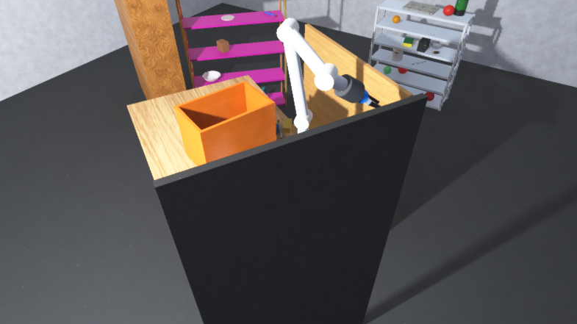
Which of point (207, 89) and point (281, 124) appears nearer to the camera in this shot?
point (281, 124)

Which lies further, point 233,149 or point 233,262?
point 233,149

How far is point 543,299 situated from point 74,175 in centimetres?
279.3

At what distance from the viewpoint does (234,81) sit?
6.190 ft

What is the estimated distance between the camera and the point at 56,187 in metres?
2.353

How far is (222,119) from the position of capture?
1.471m

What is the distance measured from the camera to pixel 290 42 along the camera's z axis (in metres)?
1.163

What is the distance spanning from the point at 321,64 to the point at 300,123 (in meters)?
0.339

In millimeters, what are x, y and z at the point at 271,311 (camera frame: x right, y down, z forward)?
(-54, 471, 1149)

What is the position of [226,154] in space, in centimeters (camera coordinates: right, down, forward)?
(-22.4, -2.7, 132.0)

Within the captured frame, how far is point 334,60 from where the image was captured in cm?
179.8

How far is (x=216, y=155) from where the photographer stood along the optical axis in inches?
50.93

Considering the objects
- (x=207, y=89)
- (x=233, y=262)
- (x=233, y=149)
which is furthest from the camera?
(x=207, y=89)

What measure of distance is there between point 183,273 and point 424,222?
136.5 centimetres

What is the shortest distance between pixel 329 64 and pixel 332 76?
52 millimetres

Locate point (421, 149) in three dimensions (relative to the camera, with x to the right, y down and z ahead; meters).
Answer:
(0.943, -0.089, 2.621)

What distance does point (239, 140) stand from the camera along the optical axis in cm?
132.6

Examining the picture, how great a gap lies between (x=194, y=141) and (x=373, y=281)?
844 mm

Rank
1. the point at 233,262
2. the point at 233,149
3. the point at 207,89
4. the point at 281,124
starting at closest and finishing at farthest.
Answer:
the point at 233,262 < the point at 233,149 < the point at 281,124 < the point at 207,89

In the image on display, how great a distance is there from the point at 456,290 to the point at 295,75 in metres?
1.339

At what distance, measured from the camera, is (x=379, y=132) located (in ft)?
2.828

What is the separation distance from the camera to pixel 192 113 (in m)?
1.368
